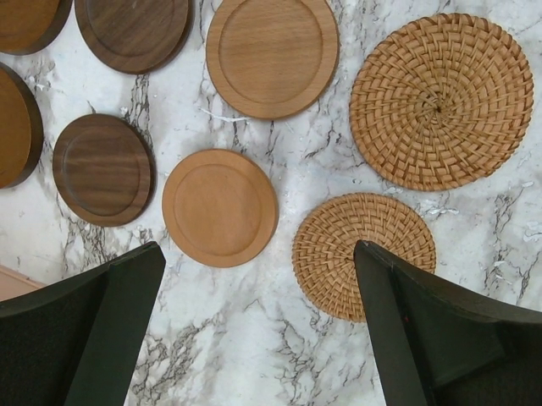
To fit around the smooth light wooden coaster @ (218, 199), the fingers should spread 8.9 centimeters.
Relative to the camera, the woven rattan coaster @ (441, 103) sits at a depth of 20.6 centimeters.
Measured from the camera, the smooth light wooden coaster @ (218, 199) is 24.5 centimeters away.
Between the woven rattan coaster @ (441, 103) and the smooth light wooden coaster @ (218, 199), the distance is 16.2 centimeters.
